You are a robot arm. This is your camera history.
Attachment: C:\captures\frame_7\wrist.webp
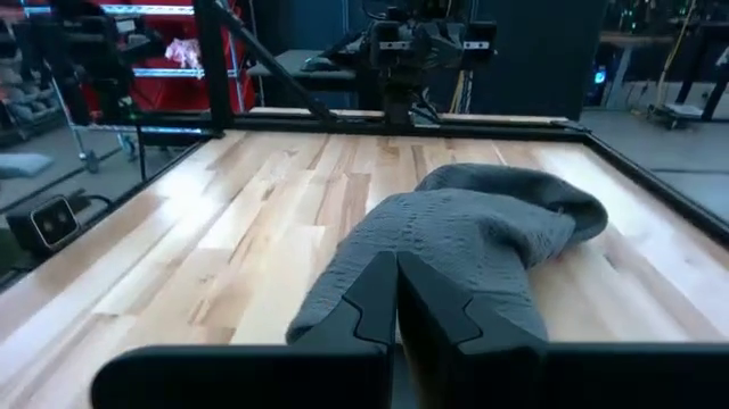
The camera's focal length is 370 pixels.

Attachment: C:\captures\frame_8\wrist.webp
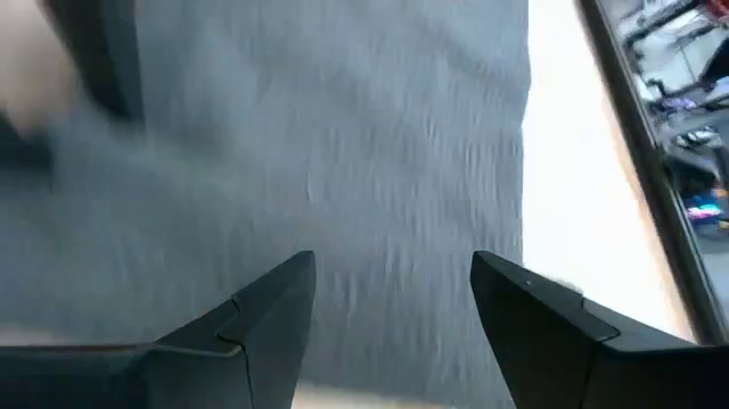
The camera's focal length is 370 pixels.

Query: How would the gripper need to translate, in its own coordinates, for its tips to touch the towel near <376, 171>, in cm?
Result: 0.4 cm left, 0.4 cm up, 9.5 cm forward.
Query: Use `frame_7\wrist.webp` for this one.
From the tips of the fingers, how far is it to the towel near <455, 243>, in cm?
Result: 16.7 cm.
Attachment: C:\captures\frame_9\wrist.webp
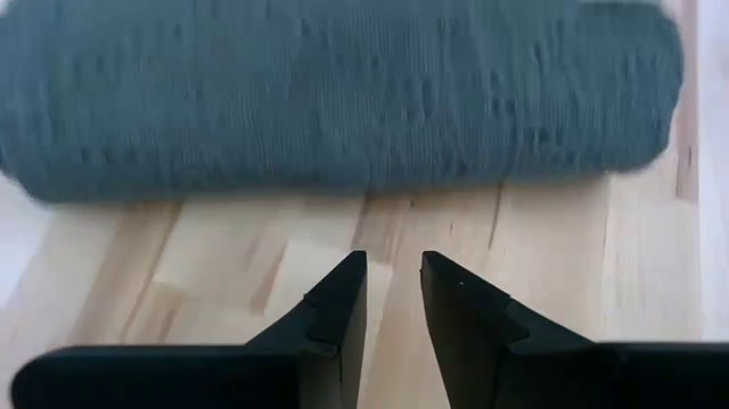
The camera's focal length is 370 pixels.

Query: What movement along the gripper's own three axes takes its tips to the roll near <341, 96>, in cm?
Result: 1.8 cm left, 4.7 cm up, 3.1 cm forward.
